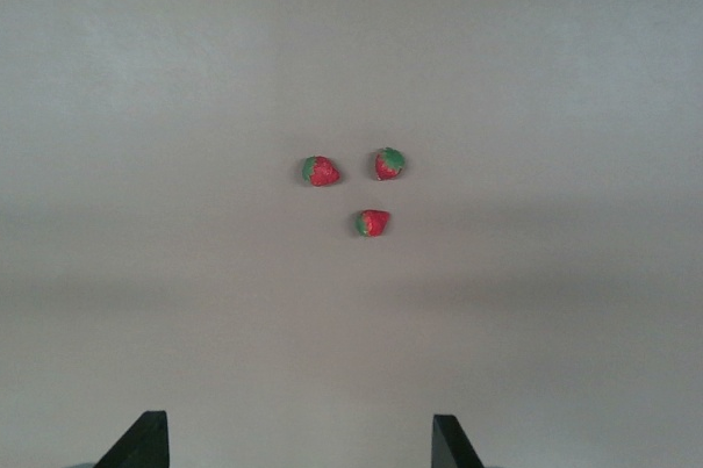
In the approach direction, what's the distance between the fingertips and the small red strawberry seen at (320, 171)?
333 millimeters.
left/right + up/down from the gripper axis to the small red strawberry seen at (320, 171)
1 millimeter to the left and 118 millimeters up.
